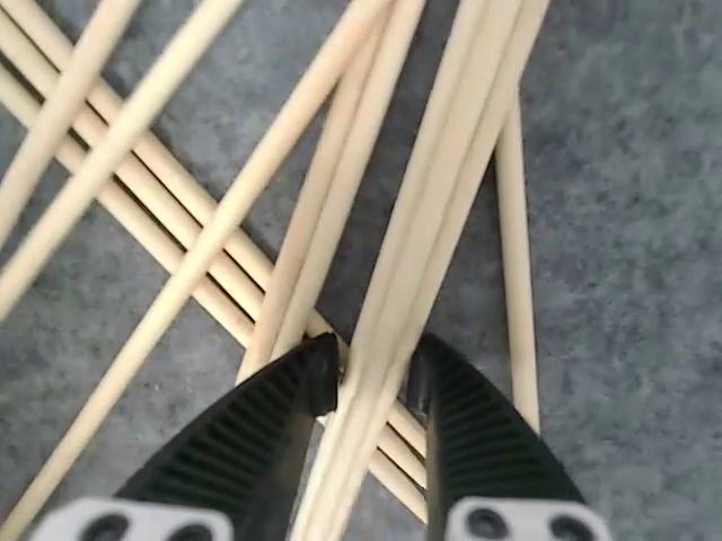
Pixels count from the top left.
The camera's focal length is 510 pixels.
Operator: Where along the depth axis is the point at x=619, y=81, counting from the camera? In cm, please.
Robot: 11.1 centimetres.
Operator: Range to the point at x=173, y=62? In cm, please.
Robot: 11.2 centimetres.
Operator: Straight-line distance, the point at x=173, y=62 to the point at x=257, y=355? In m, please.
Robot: 0.072 metres.
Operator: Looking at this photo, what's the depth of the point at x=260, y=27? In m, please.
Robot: 0.113 metres.
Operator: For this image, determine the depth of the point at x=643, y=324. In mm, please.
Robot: 126 millimetres.
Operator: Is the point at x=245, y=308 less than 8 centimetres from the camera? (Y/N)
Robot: N.
